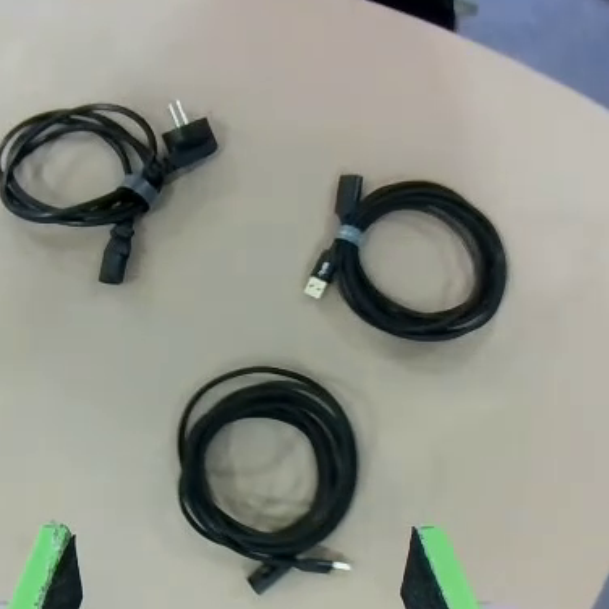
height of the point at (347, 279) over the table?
17 mm.
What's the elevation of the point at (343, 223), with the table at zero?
17 mm.
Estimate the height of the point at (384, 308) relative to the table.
17 mm.
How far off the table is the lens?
416 mm.
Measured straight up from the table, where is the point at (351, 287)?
16 mm.
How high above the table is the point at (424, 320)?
18 mm.
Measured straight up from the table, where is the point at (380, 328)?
18 mm.
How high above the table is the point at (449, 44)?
0 mm.
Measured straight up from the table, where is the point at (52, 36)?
0 mm.
